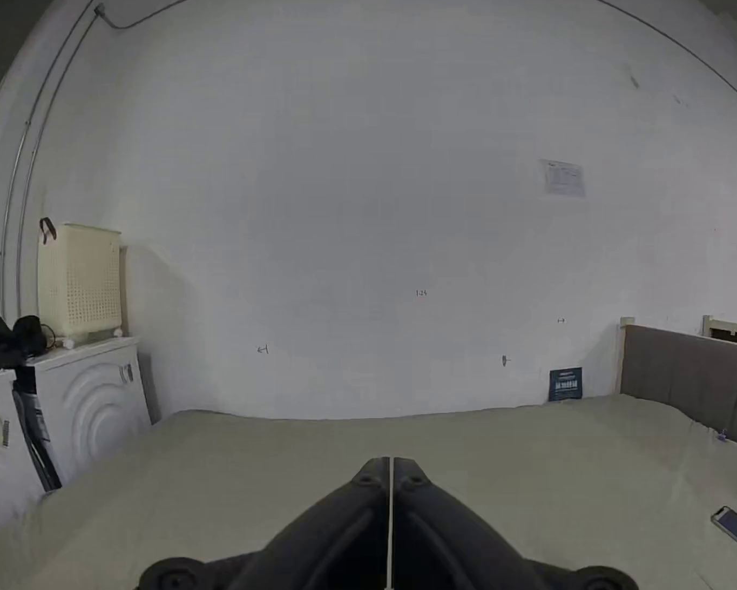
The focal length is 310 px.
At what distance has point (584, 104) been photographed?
1.117 metres

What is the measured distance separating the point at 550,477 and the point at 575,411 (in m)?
0.494

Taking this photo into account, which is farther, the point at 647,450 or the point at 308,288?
the point at 308,288

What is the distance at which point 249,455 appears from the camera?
2.610 ft

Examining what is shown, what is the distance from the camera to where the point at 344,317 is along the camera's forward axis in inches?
45.97

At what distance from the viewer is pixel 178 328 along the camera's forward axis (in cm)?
120.9

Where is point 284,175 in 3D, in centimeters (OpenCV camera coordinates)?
(-34.5, -49.1, 118.0)

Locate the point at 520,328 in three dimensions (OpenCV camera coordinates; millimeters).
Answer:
(617, 127, 1135)

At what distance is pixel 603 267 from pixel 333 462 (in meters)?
1.359

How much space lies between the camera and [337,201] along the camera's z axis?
1170 millimetres

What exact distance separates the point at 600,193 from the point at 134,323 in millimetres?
2297

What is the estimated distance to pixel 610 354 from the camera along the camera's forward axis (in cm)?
110.6

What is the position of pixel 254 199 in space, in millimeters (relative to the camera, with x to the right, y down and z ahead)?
(-473, -400, 1187)

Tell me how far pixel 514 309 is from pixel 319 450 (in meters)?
0.901

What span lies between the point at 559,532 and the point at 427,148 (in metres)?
1.305

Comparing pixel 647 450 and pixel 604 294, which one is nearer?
pixel 647 450

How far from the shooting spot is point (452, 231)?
3.773ft

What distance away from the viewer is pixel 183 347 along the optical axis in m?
1.208

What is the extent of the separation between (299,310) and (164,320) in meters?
0.671

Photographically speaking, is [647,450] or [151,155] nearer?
[647,450]

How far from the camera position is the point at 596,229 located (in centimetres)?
111.8
